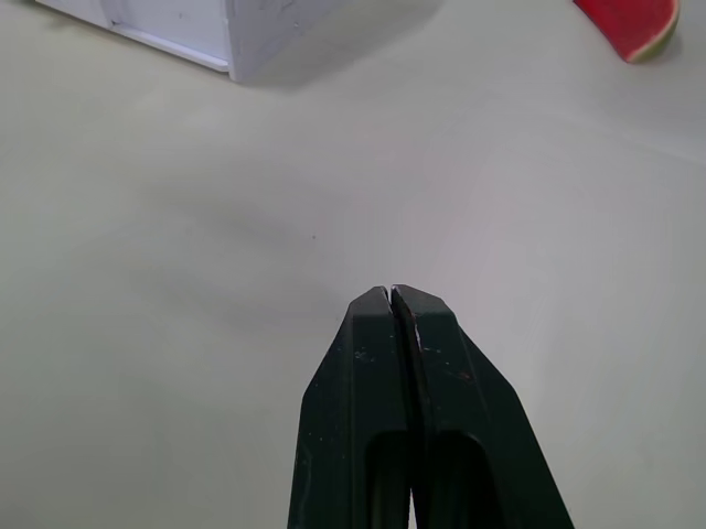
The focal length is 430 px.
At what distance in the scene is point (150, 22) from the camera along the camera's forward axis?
12.98 inches

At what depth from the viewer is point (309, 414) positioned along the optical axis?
6.3cm

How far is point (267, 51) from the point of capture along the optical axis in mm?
349

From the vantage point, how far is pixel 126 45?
35.3 cm

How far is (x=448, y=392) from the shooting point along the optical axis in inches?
2.42

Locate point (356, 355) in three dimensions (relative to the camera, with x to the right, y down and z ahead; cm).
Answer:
(0.1, 1.5, 6.7)

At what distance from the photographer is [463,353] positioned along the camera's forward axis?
0.222 feet

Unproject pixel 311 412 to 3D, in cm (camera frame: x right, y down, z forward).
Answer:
(-0.6, 2.2, 6.3)

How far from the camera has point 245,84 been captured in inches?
13.27

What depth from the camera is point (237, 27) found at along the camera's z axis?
30.5 cm

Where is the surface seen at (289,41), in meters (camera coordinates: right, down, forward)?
(-0.054, -0.185, 0.367)

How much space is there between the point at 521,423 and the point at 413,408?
1.5 cm

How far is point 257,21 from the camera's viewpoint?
0.320 meters

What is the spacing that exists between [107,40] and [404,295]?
39.3cm
